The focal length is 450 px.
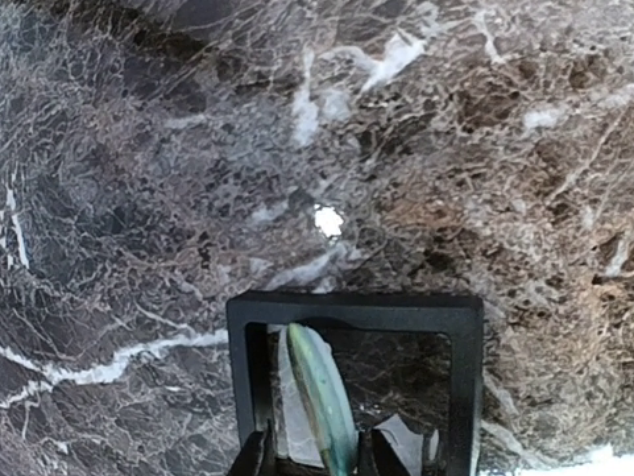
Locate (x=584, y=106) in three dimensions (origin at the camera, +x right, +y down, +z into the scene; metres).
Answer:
(0.067, -0.032, 0.096)

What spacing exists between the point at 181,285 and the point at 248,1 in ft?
0.307

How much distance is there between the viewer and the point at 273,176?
0.128m

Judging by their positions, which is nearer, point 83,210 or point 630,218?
point 630,218

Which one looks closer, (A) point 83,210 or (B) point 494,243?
(B) point 494,243

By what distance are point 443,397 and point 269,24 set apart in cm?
11.8

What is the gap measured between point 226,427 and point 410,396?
6.4 cm

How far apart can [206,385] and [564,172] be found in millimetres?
126

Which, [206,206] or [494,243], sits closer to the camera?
[494,243]

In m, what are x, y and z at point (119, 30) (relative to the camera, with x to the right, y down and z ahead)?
(-0.074, -0.077, 0.146)

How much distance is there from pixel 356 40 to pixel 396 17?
0.013 meters

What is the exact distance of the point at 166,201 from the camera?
0.143 metres

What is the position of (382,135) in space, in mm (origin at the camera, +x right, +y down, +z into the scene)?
(17, -27, 116)

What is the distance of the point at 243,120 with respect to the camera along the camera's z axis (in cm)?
13.0

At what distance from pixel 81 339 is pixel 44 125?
0.092 m

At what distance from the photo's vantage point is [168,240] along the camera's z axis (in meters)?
0.144

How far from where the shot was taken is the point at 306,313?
11.7 cm

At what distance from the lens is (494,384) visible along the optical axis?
0.362ft

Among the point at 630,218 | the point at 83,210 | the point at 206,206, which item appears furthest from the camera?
the point at 83,210

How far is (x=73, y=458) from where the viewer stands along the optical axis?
0.179 meters

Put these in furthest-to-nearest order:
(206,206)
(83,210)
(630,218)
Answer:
(83,210), (206,206), (630,218)

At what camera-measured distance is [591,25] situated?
9.3cm

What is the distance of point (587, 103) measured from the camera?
9.6cm
